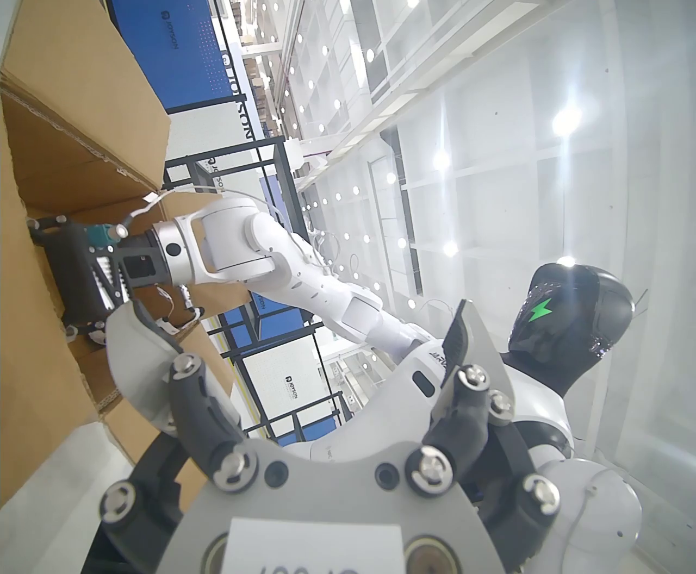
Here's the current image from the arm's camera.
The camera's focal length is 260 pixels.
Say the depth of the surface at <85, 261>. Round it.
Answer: 17 centimetres
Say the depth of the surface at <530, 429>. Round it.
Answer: 37 centimetres
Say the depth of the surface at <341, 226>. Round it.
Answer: 732 centimetres
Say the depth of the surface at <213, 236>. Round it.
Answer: 31 centimetres
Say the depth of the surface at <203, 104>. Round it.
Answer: 247 centimetres
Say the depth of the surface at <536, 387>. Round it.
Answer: 44 centimetres
